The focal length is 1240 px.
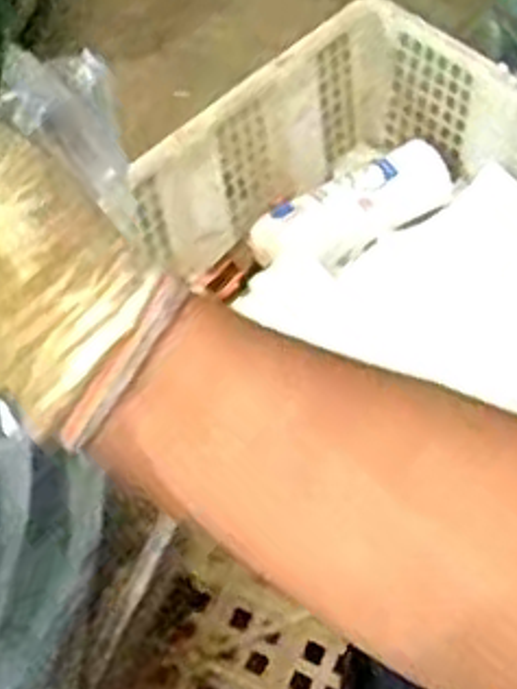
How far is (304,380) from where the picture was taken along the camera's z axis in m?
0.397

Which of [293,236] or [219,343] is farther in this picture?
[293,236]

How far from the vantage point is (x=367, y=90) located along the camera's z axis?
1.132 meters

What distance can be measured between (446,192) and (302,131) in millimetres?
142

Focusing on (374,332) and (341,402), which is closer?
(341,402)

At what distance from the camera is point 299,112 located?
3.601 feet

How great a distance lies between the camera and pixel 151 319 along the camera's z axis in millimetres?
385

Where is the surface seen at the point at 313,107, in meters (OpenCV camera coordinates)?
(0.050, -0.214, 1.106)

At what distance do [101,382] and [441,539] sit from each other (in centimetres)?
11.3

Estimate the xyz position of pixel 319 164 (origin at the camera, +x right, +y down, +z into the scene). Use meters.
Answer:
(0.058, -0.171, 1.170)

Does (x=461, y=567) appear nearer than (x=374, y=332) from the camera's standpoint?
Yes

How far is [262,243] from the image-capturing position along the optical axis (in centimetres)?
107.4

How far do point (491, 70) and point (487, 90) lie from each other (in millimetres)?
19

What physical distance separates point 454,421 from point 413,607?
5.7cm

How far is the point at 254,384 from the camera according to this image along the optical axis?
390 millimetres

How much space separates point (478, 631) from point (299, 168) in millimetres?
802

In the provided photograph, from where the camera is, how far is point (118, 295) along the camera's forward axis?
0.387 meters

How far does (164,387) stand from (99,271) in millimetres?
41

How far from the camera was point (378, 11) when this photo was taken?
1.064m

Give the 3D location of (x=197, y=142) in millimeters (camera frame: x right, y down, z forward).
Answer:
(-50, -165, 999)

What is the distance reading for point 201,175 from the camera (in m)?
1.023
